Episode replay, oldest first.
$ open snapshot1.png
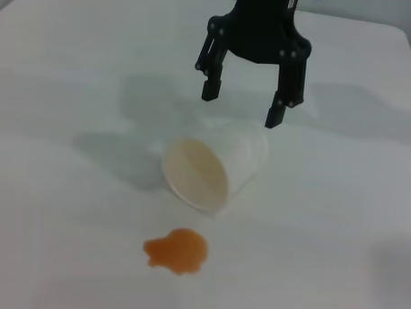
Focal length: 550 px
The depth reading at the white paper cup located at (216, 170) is 0.499m.
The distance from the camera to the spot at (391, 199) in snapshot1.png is 0.546m.
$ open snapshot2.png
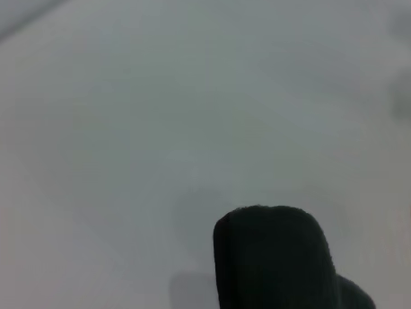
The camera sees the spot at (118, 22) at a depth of 0.441m.
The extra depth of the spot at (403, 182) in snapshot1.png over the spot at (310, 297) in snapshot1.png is 0.138m.
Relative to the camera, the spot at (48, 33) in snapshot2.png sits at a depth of 0.421m.
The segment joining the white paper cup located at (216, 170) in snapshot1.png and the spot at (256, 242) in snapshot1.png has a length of 0.074m.
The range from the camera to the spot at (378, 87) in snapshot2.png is 0.417m.
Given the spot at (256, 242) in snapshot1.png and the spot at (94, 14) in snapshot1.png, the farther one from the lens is the spot at (94, 14) in snapshot1.png.
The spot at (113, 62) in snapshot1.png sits 0.692m from the camera.
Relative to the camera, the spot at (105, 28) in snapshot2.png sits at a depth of 0.434m.
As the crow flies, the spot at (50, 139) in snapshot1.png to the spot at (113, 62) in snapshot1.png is 0.183m.
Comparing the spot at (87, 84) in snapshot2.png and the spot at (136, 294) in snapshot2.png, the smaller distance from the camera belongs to the spot at (136, 294) in snapshot2.png.
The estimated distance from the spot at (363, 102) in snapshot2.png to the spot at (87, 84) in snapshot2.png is 0.200m.
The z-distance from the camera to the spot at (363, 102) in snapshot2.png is 0.404m.
